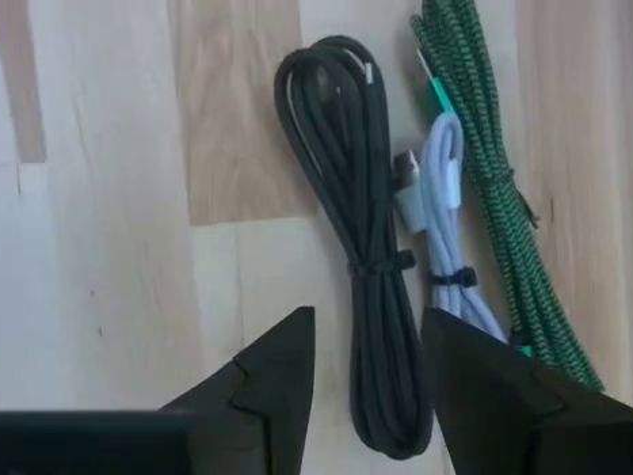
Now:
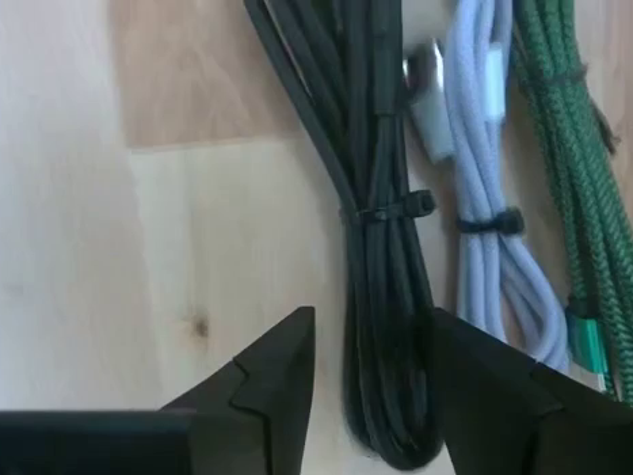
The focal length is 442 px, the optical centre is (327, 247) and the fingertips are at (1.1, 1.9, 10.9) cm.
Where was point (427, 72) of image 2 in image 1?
[407, 172]
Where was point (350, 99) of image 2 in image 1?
[355, 190]
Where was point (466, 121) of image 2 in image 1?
[436, 210]
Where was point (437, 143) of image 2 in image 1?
[414, 221]
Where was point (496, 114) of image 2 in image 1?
[455, 205]
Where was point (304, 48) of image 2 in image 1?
[323, 156]
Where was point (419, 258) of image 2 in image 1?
[406, 301]
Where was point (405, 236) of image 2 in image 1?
[395, 284]
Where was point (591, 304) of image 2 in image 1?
[525, 335]
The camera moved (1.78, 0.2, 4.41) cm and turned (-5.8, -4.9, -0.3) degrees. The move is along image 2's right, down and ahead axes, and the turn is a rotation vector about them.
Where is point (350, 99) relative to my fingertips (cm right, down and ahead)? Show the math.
Same point in image 1: (355, 190)
Lens distortion: small
Without the rotation = (355, 190) rotated by (5.8, 4.9, 0.3) degrees = (395, 143)
Parallax in x = 395 - 350 = 45 px
Pixels from centre = 395 - 327 = 68 px
Depth = (focal length * move right - pixels from centre * move ahead) / parallax = (442 * 1.78 - 68 * 4.41) / 45 = (786.76 - 299.88) / 45 = 486.88 / 45 = 10.8 cm
Right of the camera = (x - centre x) * depth / focal length = (350 - 327) * 10.8 / 442 = 0.6 cm
Down from the camera = (y - centre y) * depth / focal length = (99 - 247) * 10.8 / 442 = -3.6 cm
Offset = (right, down, depth) - fingertips = (0.6, -3.6, 10.8) - (1.1, 1.9, 10.9) = (-0.5, -5.5, -0.1) cm
Between the fingers? no
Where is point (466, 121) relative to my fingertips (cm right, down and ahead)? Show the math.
Same point in image 1: (436, 210)
Lens distortion: small
Without the rotation = (436, 210) rotated by (5.8, 4.9, 0.3) degrees = (479, 164)
Parallax in y = 164 - 121 = 43 px
Pixels from centre = 164 - 247 = -83 px
Depth = (focal length * move down - pixels from centre * move ahead) / parallax = (442 * 0.2 - (-83) * 4.41) / 43 = (88.4 - (-366.03)) / 43 = 454.43 / 43 = 10.6 cm
Right of the camera = (x - centre x) * depth / focal length = (466 - 327) * 10.6 / 442 = 3.3 cm
Down from the camera = (y - centre y) * depth / focal length = (121 - 247) * 10.6 / 442 = -3.0 cm
Offset = (right, down, depth) - fingertips = (3.3, -3.0, 10.6) - (1.1, 1.9, 10.9) = (2.2, -4.9, -0.3) cm
Between the fingers? no
